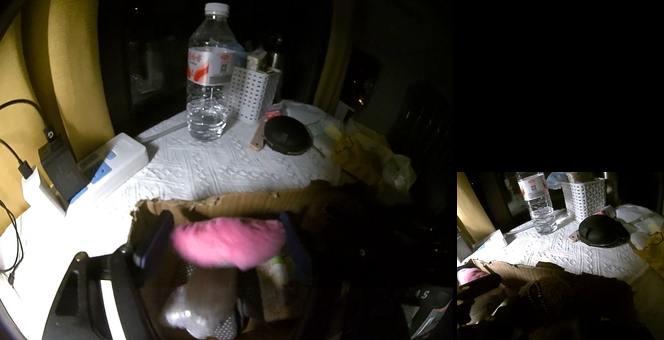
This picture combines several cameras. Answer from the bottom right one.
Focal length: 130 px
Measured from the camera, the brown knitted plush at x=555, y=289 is 11.1cm away.
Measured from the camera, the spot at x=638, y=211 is 27.3cm away.
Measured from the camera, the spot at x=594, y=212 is 32.2cm away.
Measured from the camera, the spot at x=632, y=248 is 23.6cm away.
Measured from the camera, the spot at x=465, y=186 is 20.3cm away.
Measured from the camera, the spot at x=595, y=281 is 12.4cm away.
